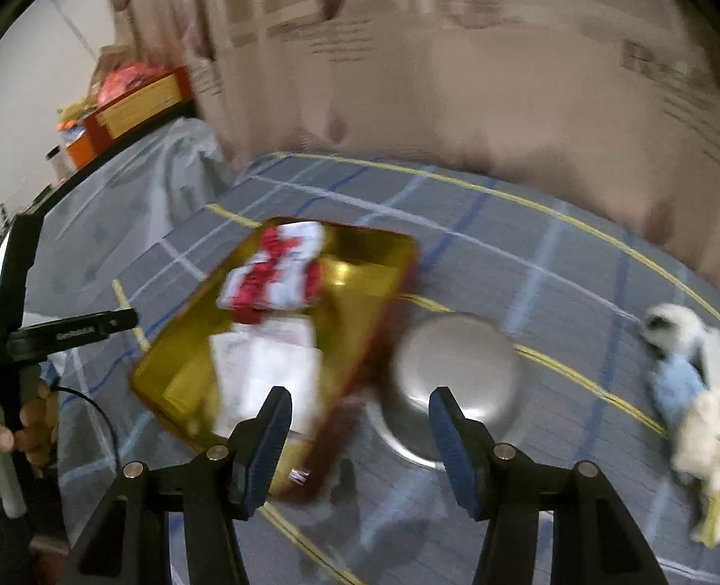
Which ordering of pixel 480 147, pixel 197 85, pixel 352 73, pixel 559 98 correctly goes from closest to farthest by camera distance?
pixel 559 98
pixel 480 147
pixel 352 73
pixel 197 85

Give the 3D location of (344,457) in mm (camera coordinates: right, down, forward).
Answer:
(-11, 113, 187)

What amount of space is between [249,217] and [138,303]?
210mm

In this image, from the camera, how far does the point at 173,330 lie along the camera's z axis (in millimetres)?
235

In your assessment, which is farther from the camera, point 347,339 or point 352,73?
point 352,73

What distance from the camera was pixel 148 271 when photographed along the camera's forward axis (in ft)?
1.258

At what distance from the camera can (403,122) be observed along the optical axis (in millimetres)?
425

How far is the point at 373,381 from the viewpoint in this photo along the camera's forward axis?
219mm

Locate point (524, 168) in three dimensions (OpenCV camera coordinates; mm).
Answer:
(225, -176, 349)

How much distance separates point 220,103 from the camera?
505mm

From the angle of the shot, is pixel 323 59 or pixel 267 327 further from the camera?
pixel 323 59

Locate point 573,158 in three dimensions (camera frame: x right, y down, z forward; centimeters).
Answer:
(27.4, -18.0, 29.1)

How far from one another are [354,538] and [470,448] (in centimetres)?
13.7

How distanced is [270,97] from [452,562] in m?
0.741

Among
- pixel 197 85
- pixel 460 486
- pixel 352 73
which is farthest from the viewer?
pixel 197 85

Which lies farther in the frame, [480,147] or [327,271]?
[480,147]

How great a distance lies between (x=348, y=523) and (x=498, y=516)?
0.491 feet

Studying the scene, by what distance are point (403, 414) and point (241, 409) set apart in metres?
0.112

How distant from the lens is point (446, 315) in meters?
0.213

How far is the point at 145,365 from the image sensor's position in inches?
8.21

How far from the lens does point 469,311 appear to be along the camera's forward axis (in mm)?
261

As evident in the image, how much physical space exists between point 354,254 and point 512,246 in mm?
180

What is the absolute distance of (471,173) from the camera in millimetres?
409
